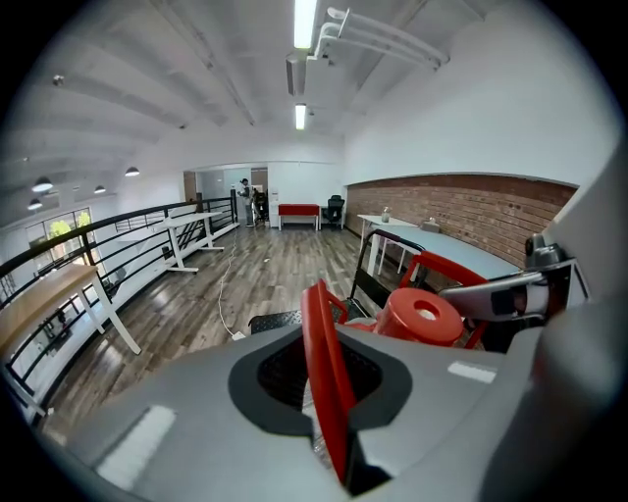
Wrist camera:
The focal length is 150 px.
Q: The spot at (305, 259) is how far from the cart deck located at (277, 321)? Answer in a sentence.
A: A string stretched from the cart deck located at (277, 321) to the spot at (305, 259) would measure 0.95 m.
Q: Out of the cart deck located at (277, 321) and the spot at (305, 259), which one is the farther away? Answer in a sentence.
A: Of the cart deck located at (277, 321) and the spot at (305, 259), the more distant from the viewpoint is the spot at (305, 259).
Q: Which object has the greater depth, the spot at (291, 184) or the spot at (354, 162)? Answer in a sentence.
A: Comparing the spot at (291, 184) with the spot at (354, 162), the object at greater depth is the spot at (291, 184).
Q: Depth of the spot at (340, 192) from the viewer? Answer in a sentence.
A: From the lens, the spot at (340, 192) is about 2.97 m away.
